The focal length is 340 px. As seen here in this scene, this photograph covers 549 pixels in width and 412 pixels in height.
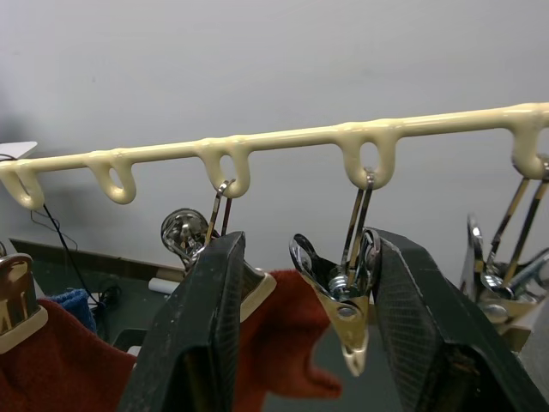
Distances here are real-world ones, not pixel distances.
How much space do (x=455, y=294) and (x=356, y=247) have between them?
34 millimetres

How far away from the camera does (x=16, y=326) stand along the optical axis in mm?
133

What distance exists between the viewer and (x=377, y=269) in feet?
0.302

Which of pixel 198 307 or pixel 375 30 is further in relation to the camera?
pixel 375 30

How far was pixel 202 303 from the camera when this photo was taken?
0.066 m

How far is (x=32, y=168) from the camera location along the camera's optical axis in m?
0.143

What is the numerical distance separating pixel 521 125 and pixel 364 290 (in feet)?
0.219

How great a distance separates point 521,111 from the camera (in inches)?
3.74

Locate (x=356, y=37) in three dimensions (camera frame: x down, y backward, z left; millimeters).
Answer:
(-340, -679, -169)

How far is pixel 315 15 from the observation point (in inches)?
26.75

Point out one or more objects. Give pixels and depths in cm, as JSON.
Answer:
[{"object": "empty clip", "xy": [348, 301], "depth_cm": 10.4}]

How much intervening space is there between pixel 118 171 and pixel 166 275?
40.23 inches

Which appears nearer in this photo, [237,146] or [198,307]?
[198,307]

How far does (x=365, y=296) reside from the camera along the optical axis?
0.339ft

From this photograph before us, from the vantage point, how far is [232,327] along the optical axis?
0.247ft

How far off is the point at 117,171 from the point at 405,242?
0.113m

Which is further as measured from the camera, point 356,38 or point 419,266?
point 356,38

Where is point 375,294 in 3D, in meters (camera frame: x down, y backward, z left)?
(0.026, -0.095, -0.029)
